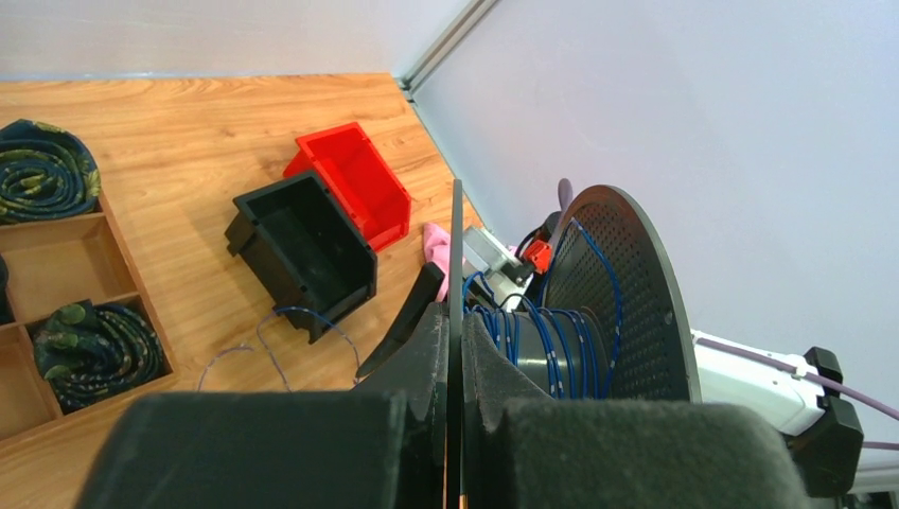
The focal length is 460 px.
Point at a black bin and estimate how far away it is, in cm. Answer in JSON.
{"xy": [298, 241], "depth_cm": 61.3}
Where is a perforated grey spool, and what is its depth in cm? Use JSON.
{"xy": [653, 375], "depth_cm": 14.3}
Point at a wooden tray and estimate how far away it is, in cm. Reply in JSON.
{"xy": [67, 257], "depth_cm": 43.5}
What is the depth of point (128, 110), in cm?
53.6
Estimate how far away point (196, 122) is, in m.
0.589
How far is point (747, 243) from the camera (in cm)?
73.8
